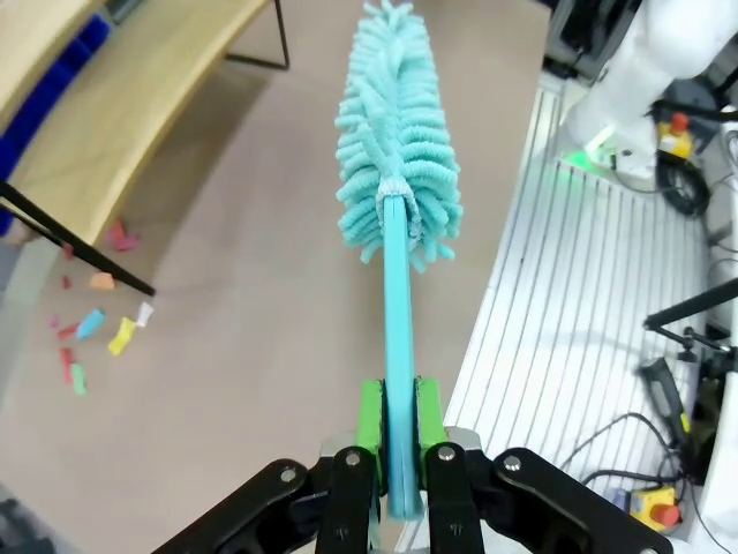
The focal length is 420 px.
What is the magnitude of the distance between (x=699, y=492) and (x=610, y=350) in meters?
0.328

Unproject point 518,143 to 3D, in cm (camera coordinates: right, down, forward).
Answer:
(21.5, -21.1, 58.4)

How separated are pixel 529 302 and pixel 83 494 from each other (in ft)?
2.411

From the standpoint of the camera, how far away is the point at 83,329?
1.554 feet

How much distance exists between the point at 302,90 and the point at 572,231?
1.716 feet

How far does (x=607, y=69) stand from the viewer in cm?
61.2

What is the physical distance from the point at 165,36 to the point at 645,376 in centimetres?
91.2

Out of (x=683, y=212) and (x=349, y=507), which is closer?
(x=349, y=507)

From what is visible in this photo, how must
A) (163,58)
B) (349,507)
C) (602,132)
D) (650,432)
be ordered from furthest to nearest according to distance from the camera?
(602,132) > (650,432) > (163,58) > (349,507)

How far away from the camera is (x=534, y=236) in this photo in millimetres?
695

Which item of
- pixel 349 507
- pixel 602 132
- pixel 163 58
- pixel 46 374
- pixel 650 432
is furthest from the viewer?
pixel 602 132

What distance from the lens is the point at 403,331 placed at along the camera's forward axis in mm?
154

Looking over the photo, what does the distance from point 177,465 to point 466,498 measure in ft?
1.539

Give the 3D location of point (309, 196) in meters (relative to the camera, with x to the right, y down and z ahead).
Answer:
(-0.087, -0.115, 0.541)

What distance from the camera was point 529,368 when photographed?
0.627m

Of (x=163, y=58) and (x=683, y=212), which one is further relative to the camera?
(x=683, y=212)

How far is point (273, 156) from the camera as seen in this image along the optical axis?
55.7 cm

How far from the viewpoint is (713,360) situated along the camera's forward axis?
573 millimetres

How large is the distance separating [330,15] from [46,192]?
0.558 m

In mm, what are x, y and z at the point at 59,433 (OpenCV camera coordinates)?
(-434, 205, 433)

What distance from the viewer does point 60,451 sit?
425 millimetres

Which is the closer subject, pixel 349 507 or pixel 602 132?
pixel 349 507

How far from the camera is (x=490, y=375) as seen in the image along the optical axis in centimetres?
62.2
